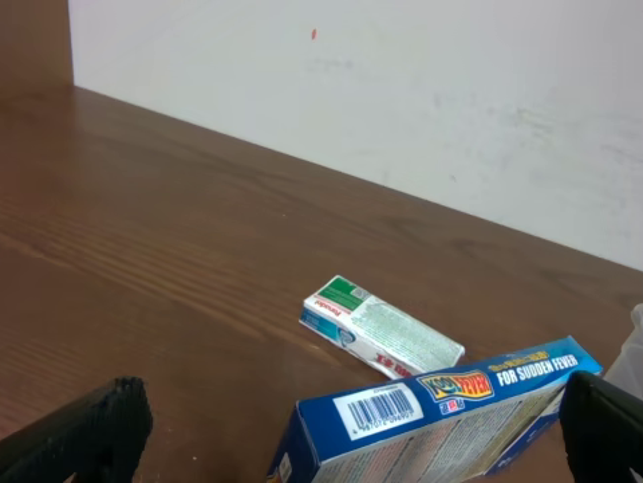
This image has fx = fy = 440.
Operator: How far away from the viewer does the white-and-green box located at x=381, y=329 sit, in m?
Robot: 0.325 m
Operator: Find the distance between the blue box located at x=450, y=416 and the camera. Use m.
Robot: 0.177 m
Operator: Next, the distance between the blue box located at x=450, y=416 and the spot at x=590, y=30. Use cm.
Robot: 49.4 cm
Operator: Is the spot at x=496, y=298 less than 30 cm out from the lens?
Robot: no
